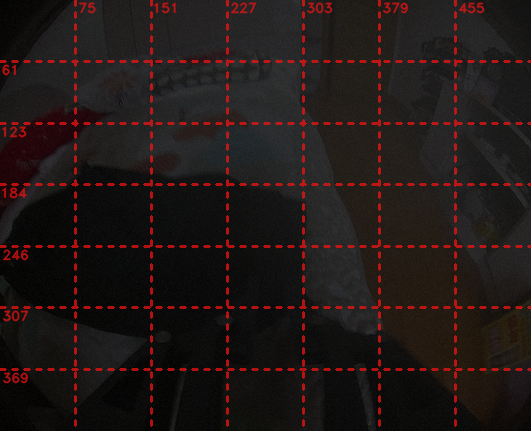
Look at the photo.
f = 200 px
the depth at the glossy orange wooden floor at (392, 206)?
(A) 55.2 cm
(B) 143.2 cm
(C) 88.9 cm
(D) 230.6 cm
C
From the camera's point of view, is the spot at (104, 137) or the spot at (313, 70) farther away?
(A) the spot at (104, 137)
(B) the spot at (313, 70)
B
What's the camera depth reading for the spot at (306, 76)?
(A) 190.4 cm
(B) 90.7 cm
A
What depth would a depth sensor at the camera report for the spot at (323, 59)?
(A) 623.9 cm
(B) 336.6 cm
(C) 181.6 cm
C
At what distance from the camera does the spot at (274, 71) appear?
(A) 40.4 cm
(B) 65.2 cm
B
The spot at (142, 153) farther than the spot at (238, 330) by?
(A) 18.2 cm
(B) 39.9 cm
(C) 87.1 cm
A
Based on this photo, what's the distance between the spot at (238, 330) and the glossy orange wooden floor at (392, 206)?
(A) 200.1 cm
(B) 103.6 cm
B
